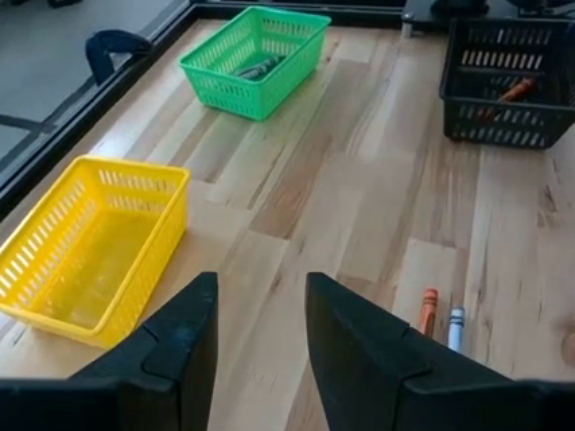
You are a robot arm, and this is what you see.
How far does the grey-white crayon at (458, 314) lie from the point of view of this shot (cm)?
28.7 cm.
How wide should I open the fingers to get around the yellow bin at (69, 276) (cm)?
11.5 cm.
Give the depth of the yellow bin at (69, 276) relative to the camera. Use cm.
36.5 cm.
